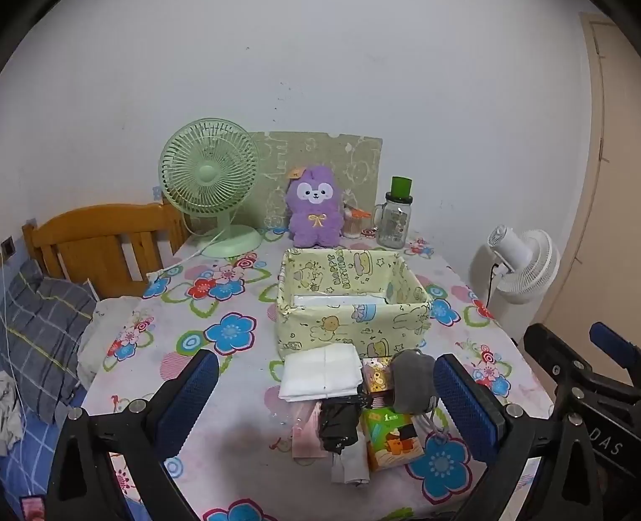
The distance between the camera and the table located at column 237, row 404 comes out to 0.265 metres.
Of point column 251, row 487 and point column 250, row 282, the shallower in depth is point column 251, row 487.
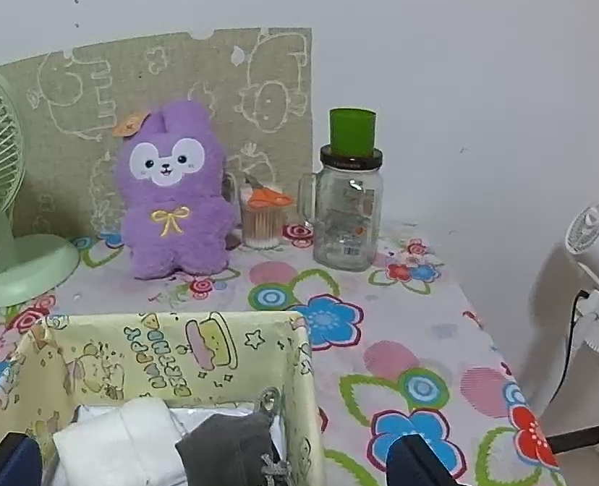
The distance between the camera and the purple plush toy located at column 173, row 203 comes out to 0.494 metres.
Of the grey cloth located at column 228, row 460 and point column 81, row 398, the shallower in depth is the grey cloth located at column 228, row 460.
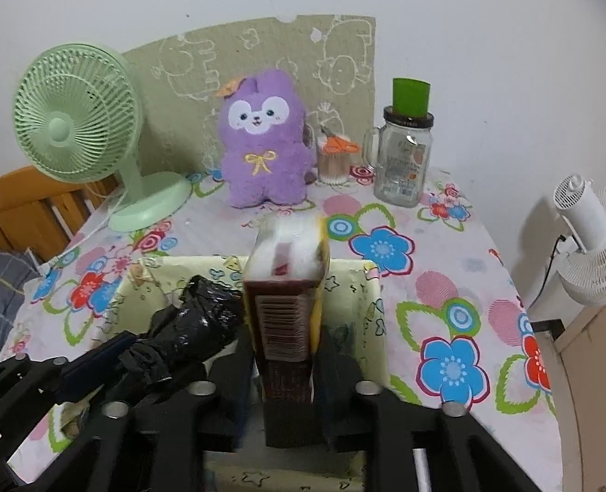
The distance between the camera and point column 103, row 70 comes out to 0.224 metres.
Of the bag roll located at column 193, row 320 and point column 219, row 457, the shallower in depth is the bag roll located at column 193, row 320.
